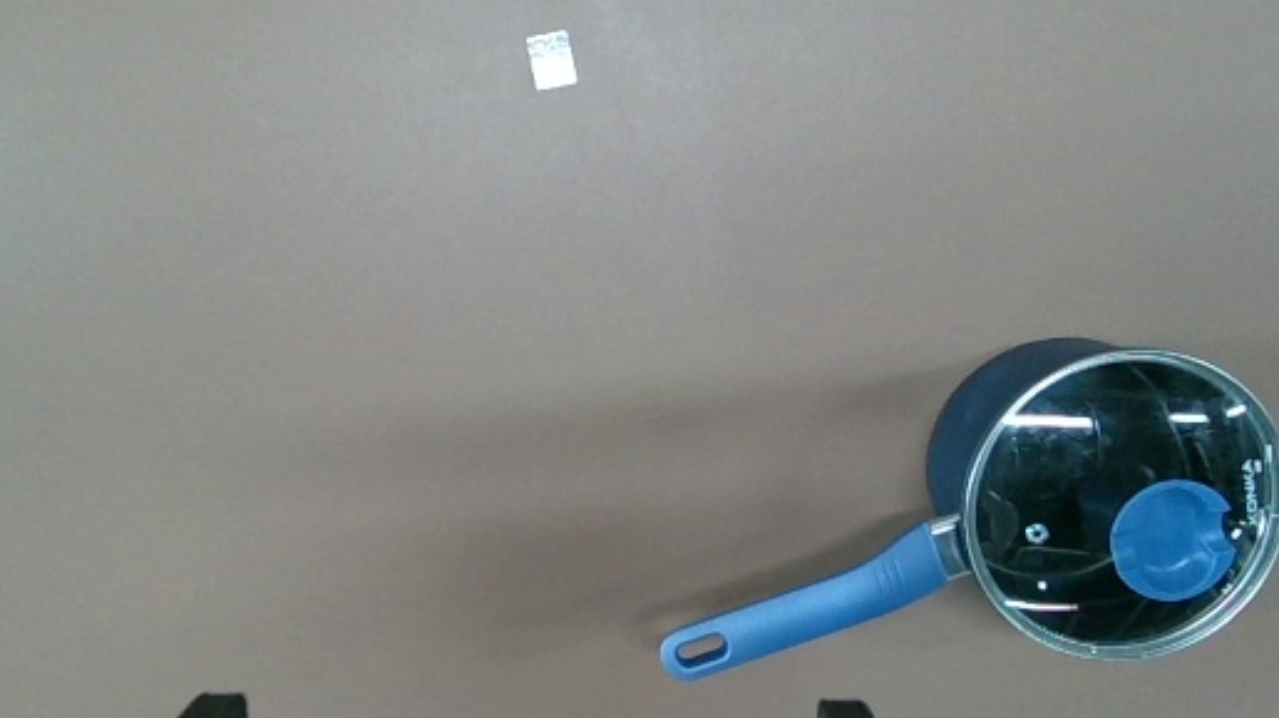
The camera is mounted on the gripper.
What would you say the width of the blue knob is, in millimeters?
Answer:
~59 millimetres
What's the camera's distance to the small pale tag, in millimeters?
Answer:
~558 millimetres
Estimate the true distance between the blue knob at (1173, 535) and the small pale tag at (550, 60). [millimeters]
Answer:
~411 millimetres
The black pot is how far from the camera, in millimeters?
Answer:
~506 millimetres
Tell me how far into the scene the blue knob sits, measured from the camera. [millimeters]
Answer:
~461 millimetres
